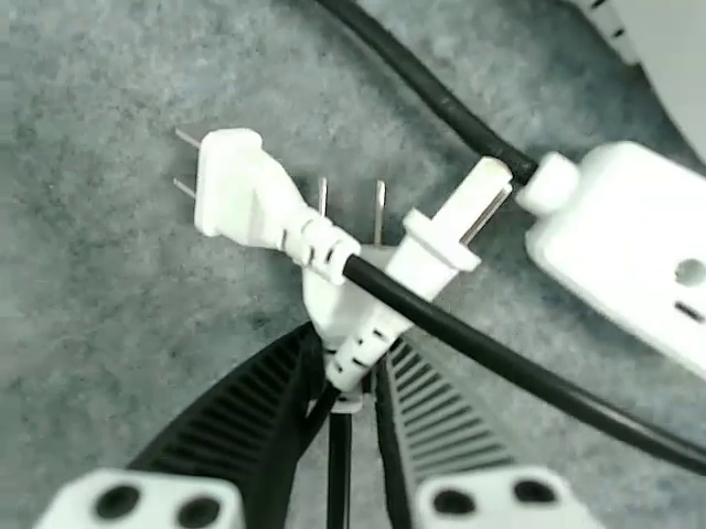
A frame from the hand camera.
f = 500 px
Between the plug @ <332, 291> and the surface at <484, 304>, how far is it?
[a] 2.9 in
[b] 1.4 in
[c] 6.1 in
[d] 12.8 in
[b]
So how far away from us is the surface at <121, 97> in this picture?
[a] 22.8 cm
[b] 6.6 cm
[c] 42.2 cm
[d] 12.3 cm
[d]
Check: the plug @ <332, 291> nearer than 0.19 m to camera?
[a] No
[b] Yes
[b]
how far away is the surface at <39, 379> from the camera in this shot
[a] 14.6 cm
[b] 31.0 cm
[a]
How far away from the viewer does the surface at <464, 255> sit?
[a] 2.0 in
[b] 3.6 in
[b]
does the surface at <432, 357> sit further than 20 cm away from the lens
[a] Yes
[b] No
[b]
